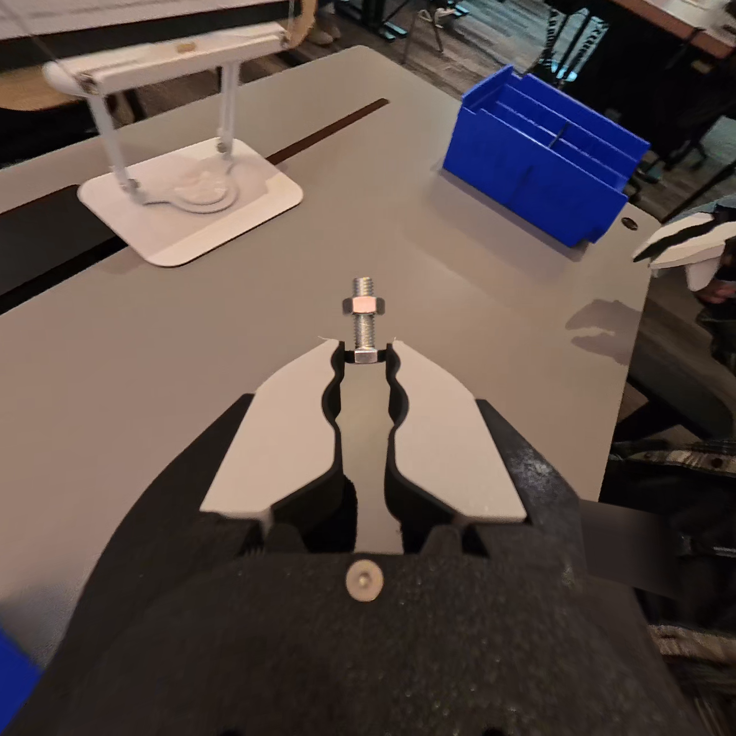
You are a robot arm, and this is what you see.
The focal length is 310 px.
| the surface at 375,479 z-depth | 29.2 cm |
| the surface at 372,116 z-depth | 57.3 cm |
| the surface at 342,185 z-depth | 46.9 cm |
